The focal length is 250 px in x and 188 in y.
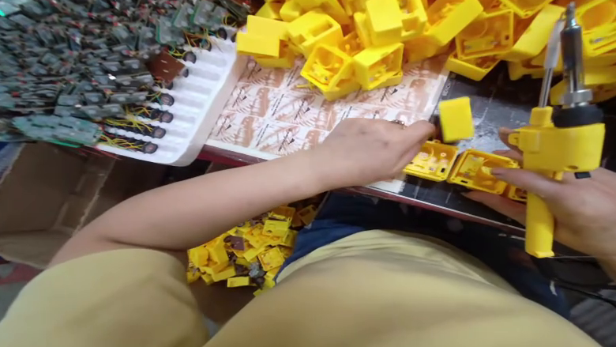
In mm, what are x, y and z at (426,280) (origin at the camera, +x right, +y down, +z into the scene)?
(94, 111, 196)

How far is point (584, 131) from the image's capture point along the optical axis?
12.7 cm

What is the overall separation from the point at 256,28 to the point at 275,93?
8.6 cm

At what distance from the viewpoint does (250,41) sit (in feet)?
0.87

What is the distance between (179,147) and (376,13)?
0.26 meters

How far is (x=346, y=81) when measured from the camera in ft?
0.84

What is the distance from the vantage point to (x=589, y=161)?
0.427 ft

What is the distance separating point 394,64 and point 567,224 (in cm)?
23.0

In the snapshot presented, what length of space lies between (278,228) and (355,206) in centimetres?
16.0

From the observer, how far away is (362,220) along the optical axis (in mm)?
400

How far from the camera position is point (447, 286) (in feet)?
0.62

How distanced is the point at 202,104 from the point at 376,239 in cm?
31.7

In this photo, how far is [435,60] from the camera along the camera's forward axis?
0.26 metres

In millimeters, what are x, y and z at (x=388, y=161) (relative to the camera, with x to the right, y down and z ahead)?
(67, -13, 203)

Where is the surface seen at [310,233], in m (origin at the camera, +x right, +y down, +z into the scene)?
(0.005, 0.133, 0.427)

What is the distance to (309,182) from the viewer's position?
211 millimetres

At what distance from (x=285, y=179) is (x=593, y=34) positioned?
10.66 inches

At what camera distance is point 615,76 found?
18.2cm
